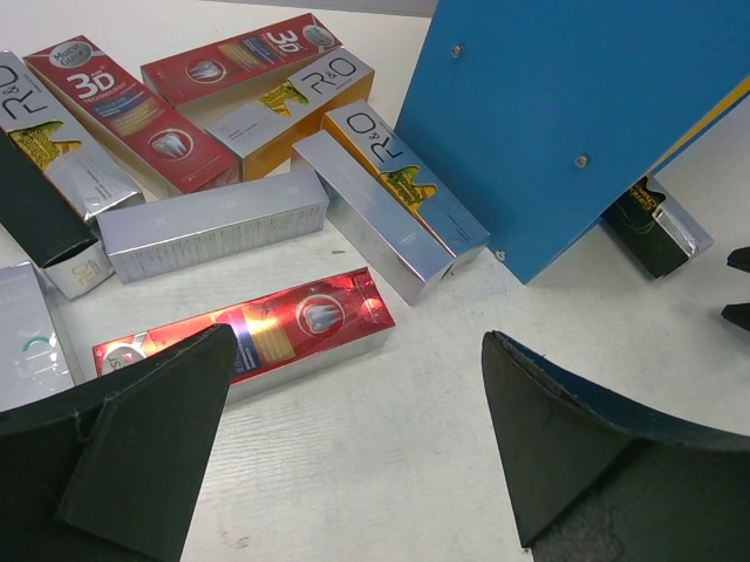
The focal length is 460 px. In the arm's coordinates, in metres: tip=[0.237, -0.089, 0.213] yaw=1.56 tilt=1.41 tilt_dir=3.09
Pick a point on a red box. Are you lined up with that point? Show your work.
Red box: at (157, 145)
Going straight down, the gripper lands at: (303, 450)
Offset right in the image ≈ -0.140 m
Offset up in the image ≈ 0.220 m
Image right, in the arm's axes = (cos(yaw), sin(yaw)) = (cos(1.56), sin(1.56)) = (0.011, 1.000)
Image up, in the arm's axes = (-sin(yaw), cos(yaw)) = (-1.000, 0.011)
Move = offset right × image right + offset up × image up = -0.140 × (0.011, 1.000) + 0.220 × (-1.000, 0.011) = (-0.222, -0.138) m
Target = tip + move = (0.237, -0.089) + (-0.222, -0.138) = (0.015, -0.227) m
Distance to move = √((-0.222)² + (-0.138)²) = 0.261 m
Lined up (within 0.02 m)? 0.261 ≥ 0.02, so no
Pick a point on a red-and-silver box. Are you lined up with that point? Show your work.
Red-and-silver box: at (206, 81)
Going straight down, the gripper lands at: (303, 450)
Offset right in the image ≈ -0.118 m
Offset up in the image ≈ 0.305 m
Image right, in the arm's axes = (cos(yaw), sin(yaw)) = (cos(1.56), sin(1.56)) = (0.011, 1.000)
Image up, in the arm's axes = (-sin(yaw), cos(yaw)) = (-1.000, 0.011)
Move = offset right × image right + offset up × image up = -0.118 × (0.011, 1.000) + 0.305 × (-1.000, 0.011) = (-0.306, -0.115) m
Target = tip + move = (0.237, -0.089) + (-0.306, -0.115) = (-0.069, -0.204) m
Distance to move = √((-0.306)² + (-0.115)²) = 0.327 m
Lined up (within 0.02 m)? 0.327 ≥ 0.02, so no
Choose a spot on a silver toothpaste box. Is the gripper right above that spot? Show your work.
Silver toothpaste box: at (373, 221)
Going straight down, the gripper lands at: (303, 450)
Offset right in the image ≈ 0.038 m
Offset up in the image ≈ 0.172 m
Image right, in the arm's axes = (cos(yaw), sin(yaw)) = (cos(1.56), sin(1.56)) = (0.011, 1.000)
Image up, in the arm's axes = (-sin(yaw), cos(yaw)) = (-1.000, 0.011)
Move = offset right × image right + offset up × image up = 0.038 × (0.011, 1.000) + 0.172 × (-1.000, 0.011) = (-0.172, 0.040) m
Target = tip + move = (0.237, -0.089) + (-0.172, 0.040) = (0.065, -0.049) m
Distance to move = √((-0.172)² + 0.040²) = 0.177 m
Lined up (within 0.02 m)? 0.177 ≥ 0.02, so no
